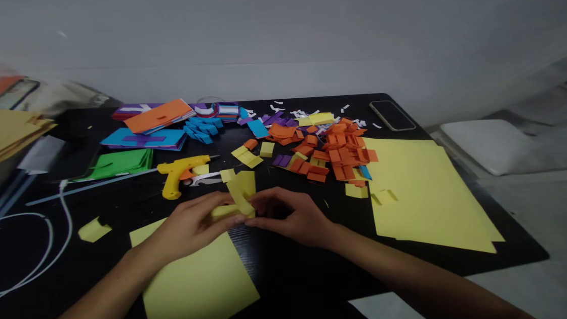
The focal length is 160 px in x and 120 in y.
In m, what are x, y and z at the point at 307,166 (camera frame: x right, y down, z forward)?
(0.051, 0.020, 0.365)

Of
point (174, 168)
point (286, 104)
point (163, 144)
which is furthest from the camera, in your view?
point (286, 104)

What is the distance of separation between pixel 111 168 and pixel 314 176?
0.426 meters

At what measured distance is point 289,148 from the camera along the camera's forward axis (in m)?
0.414

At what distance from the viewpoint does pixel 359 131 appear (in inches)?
16.45

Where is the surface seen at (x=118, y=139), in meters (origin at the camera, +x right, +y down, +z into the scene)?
(-0.378, -0.061, 0.331)

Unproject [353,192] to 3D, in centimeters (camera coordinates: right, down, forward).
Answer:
(14.4, 9.1, 36.2)

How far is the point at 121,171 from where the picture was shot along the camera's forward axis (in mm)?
303

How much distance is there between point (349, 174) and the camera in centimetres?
37.0

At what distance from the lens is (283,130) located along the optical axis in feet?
1.384

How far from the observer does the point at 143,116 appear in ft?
1.144

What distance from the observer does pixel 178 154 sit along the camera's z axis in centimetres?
37.8

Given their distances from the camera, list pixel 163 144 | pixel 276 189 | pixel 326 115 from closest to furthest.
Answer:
1. pixel 276 189
2. pixel 163 144
3. pixel 326 115

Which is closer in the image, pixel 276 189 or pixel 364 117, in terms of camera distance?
pixel 276 189

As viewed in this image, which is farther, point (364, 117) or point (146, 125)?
point (364, 117)

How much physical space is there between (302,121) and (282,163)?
0.166 meters

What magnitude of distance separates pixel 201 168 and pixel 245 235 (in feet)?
1.020

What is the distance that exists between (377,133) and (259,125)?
32.8 cm

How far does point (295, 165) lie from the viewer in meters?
0.365

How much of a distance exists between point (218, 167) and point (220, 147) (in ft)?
0.248

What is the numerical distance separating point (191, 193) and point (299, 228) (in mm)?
229

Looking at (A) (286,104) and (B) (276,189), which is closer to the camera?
(B) (276,189)

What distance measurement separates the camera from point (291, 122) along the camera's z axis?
0.435 meters
